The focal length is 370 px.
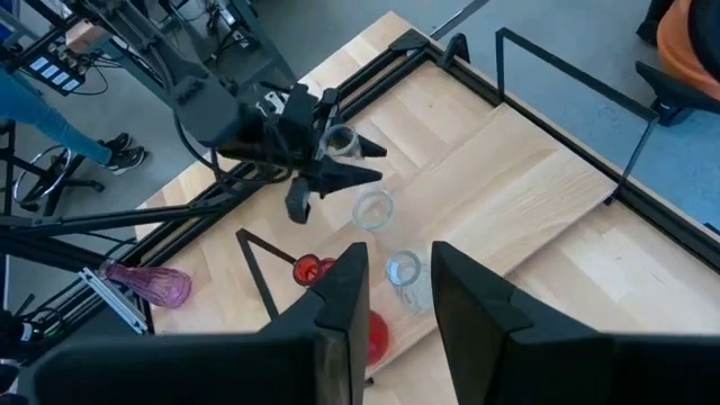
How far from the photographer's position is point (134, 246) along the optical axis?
73.4cm

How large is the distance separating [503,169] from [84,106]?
3.431 metres

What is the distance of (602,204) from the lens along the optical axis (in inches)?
18.72

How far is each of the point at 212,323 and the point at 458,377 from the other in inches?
24.37

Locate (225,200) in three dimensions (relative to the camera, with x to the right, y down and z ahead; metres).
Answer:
(-0.257, -0.003, 0.700)

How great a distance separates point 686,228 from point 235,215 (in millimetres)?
681

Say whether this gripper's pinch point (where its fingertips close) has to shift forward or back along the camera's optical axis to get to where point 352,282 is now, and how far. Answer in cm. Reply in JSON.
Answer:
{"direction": "back", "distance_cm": 3.0}

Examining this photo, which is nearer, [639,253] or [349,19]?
[639,253]

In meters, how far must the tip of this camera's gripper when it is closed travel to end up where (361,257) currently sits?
0.018

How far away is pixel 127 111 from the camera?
2.578m

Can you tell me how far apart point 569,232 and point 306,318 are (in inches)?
19.72

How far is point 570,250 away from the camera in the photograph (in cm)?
46.5

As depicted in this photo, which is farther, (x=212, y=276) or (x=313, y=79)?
(x=313, y=79)

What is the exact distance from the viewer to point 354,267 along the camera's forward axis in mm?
88

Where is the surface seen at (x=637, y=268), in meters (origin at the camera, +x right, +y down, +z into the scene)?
(0.330, 0.079, 0.430)

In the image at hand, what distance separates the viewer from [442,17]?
6.270 feet

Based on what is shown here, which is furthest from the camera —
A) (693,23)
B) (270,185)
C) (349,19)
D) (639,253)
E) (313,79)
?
(349,19)

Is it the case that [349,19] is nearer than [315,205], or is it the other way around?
[315,205]

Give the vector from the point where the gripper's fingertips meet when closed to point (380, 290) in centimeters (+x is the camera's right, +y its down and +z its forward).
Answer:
(1.8, 10.0, 38.0)

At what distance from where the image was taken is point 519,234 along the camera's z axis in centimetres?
45.7

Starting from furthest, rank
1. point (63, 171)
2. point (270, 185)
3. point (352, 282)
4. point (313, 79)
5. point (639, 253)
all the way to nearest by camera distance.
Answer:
point (63, 171), point (313, 79), point (270, 185), point (639, 253), point (352, 282)

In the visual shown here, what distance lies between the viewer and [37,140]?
2.696 metres

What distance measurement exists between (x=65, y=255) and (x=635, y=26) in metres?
2.059

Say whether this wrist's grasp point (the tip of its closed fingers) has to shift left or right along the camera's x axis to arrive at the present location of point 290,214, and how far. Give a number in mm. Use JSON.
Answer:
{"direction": "left", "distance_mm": 88}

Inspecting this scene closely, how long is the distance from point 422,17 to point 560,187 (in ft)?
5.900

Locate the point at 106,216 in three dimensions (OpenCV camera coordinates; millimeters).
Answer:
(-416, 24, 596)

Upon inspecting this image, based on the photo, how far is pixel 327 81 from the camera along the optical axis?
0.787 metres
